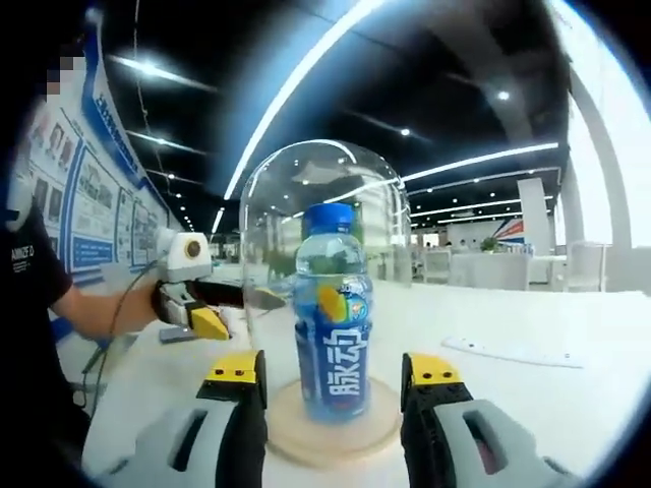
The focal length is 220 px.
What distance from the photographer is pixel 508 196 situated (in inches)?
157.89

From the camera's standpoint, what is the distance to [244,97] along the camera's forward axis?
6.563ft

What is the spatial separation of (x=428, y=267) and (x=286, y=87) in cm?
289.7

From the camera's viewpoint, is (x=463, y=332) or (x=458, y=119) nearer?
(x=463, y=332)

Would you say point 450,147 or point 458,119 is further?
point 450,147

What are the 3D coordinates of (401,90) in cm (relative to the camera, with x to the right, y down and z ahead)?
(82.3, -196.2, 201.5)

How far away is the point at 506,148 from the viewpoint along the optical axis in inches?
103.09

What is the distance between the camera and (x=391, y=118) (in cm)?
257.0

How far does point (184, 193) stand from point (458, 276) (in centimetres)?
571.8

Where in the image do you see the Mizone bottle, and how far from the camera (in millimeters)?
(332,330), 156 millimeters

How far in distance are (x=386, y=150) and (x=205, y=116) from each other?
9.702 ft

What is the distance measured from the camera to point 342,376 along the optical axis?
6.26 inches

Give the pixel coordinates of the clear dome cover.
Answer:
(326, 254)

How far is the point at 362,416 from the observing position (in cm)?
16.9

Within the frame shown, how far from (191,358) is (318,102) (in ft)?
9.505

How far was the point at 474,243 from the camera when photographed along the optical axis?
14.068 feet

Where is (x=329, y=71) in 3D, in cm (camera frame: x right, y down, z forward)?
(-5.8, -198.6, 177.5)

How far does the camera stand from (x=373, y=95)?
2.144 m
